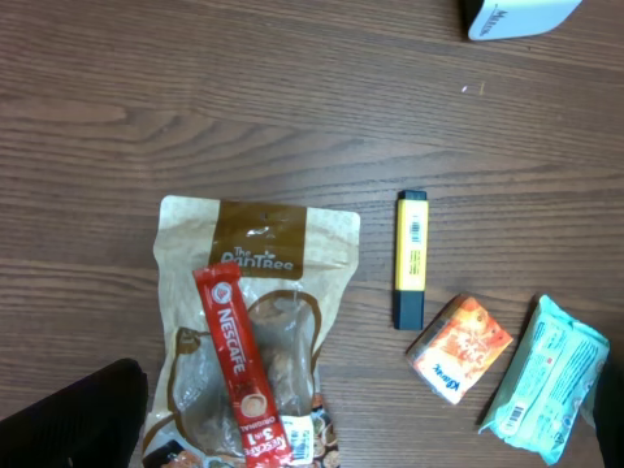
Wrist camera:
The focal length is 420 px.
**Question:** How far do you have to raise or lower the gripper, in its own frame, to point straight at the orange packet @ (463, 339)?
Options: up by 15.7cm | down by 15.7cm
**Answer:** down by 15.7cm

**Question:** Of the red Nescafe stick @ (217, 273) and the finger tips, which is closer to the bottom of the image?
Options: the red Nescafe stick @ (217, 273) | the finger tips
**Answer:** the finger tips

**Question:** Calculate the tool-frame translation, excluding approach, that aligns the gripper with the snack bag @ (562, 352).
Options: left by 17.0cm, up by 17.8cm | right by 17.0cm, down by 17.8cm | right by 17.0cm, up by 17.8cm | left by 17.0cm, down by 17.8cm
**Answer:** right by 17.0cm, down by 17.8cm

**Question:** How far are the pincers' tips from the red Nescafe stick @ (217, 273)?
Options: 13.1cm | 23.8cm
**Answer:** 23.8cm

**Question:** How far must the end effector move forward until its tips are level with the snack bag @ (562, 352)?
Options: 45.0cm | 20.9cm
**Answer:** 20.9cm

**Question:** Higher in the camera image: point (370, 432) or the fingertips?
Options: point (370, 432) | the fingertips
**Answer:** the fingertips

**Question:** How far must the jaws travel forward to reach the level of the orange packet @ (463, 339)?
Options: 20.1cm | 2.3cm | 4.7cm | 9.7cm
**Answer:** 20.1cm

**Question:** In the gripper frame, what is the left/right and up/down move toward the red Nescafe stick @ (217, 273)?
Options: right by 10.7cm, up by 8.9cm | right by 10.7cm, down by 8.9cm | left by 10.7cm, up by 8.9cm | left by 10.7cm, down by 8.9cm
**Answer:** left by 10.7cm, down by 8.9cm

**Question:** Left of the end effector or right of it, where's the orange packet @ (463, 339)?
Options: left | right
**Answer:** right

